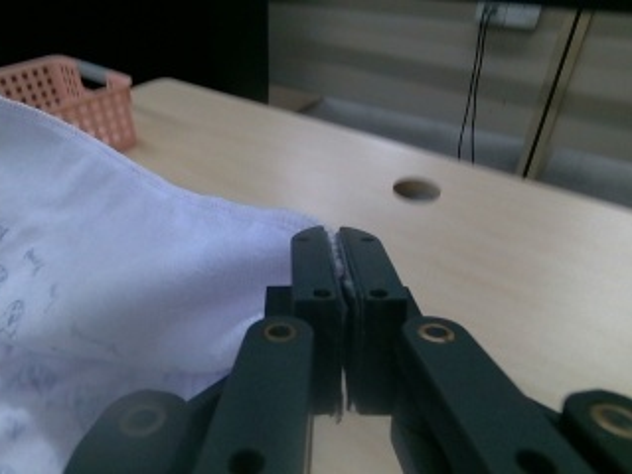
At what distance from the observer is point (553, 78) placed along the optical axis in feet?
4.226

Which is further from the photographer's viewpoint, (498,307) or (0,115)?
(498,307)

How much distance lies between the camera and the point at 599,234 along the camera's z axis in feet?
1.293

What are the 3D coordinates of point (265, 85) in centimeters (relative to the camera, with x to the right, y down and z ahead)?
(-17.6, -52.4, 148.0)

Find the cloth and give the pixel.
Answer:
(91, 245)

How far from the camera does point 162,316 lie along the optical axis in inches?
7.31

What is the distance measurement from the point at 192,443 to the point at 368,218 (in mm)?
376

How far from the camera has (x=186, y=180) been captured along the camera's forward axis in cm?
48.5

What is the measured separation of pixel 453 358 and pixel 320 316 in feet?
0.079

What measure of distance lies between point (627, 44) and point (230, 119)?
114.4 cm

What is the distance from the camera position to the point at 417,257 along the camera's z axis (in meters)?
0.372

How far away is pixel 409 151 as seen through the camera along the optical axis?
52.4 cm

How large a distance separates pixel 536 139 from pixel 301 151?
45.49 inches

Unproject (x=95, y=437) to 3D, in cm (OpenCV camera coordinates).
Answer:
(-2.6, 2.4, 5.0)

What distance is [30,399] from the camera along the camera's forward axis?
242mm

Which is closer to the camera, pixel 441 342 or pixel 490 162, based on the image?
pixel 441 342

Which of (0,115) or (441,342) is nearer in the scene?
(441,342)

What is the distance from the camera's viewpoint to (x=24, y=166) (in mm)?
256
